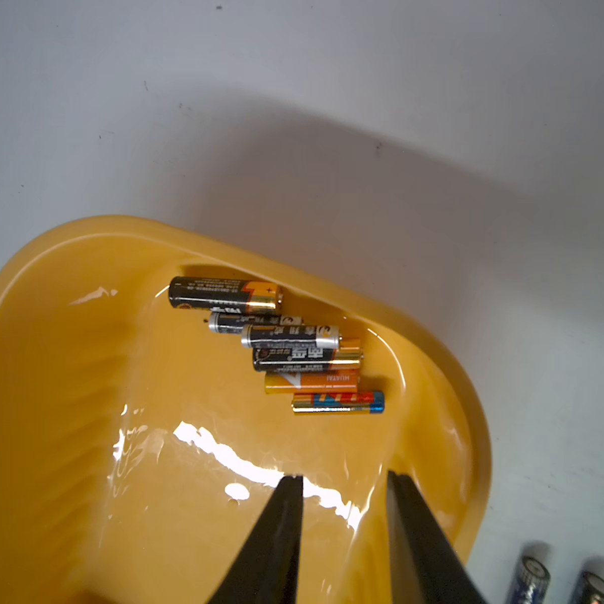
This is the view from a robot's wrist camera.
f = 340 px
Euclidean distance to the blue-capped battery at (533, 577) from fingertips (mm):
140
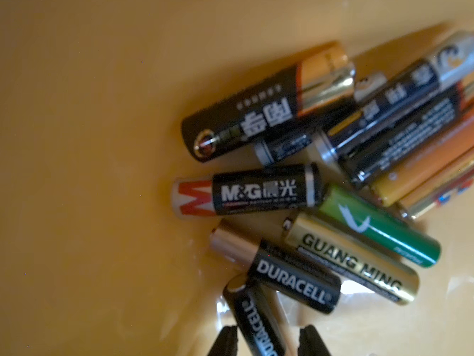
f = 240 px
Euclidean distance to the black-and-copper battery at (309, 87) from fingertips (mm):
85
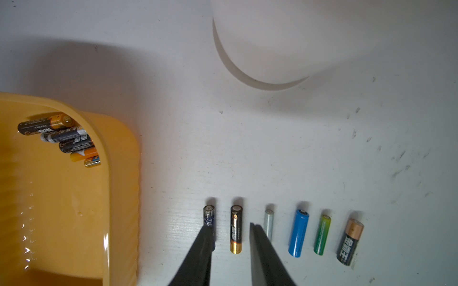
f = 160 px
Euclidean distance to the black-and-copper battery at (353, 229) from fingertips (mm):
172
